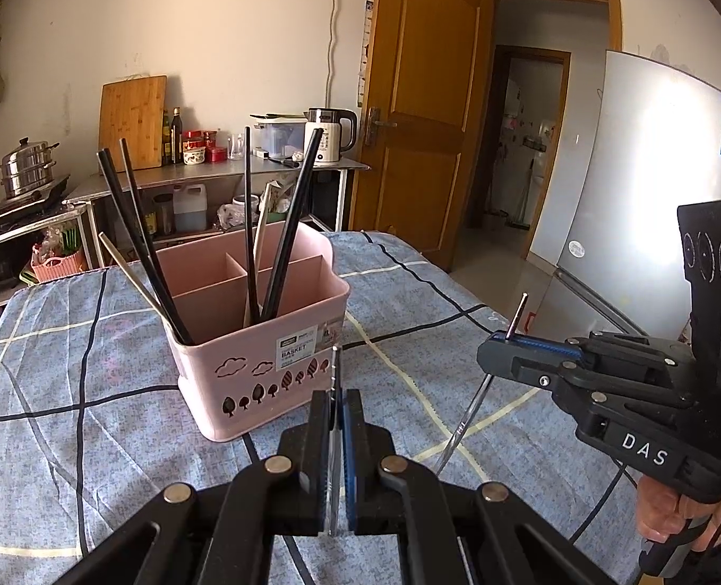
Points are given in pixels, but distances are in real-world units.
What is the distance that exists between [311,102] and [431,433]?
5.341ft

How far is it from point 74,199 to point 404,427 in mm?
1165

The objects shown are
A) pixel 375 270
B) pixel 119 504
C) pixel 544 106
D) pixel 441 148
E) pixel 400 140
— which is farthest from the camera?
pixel 544 106

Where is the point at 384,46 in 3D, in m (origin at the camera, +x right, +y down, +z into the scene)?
(0.130, -1.075, 1.124)

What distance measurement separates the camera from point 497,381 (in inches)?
13.36

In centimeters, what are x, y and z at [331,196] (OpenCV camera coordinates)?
(-13.5, -46.0, 151.2)

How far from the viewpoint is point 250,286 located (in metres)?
0.236

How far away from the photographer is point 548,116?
268.3cm

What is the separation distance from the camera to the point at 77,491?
0.483 feet

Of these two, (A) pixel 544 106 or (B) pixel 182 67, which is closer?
(B) pixel 182 67

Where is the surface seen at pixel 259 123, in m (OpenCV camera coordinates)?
(-0.418, -0.741, 1.235)

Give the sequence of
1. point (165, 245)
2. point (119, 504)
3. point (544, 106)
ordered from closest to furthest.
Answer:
1. point (119, 504)
2. point (165, 245)
3. point (544, 106)

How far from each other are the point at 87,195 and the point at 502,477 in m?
1.250

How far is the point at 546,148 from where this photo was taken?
319.4 cm

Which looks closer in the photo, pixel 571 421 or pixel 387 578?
pixel 387 578

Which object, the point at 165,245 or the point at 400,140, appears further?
the point at 400,140

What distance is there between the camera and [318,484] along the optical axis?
70 millimetres

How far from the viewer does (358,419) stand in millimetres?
95

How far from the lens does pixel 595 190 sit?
0.737 metres

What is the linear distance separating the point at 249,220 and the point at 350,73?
1659mm

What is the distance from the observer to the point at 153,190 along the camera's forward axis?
3.846 feet

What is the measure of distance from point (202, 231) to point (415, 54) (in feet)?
4.228

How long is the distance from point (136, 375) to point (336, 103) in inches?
64.92
